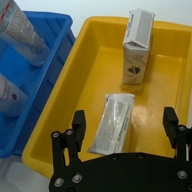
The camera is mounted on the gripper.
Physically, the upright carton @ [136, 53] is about 4.6 inches in length.
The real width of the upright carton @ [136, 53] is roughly 1.3 inches.
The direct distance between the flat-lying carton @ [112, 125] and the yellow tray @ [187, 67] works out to 5.1 inches.
